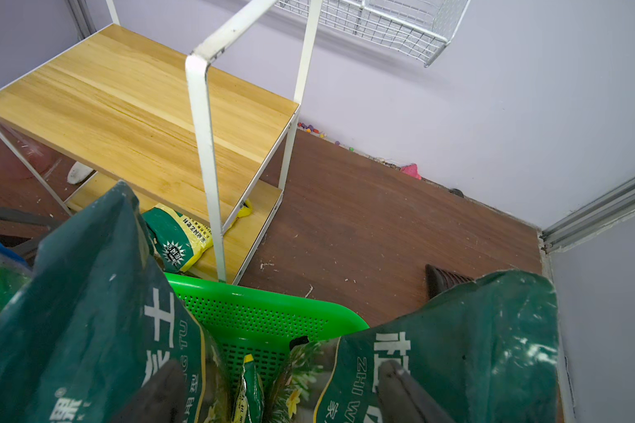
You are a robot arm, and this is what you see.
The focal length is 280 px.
> How far in front of the tool tip does the green basket at column 253, row 320 sit along the tool axis, ignoring sideways offset? Tell me briefly.
That'd be 21.3 centimetres.
> How far in front of the tool tip does the green fertilizer bag at column 85, row 334 sit along the tool axis, ignoring sideways offset? Tell me briefly.
That'd be 1.9 centimetres.
> In the photo, does the green basket at column 253, row 320 appear to the left of the hand? Yes or no?
Yes
> Is the green fertilizer bag at column 85, row 334 on the left or right of the gripper as seen in the photo? Tell me briefly.
Left.
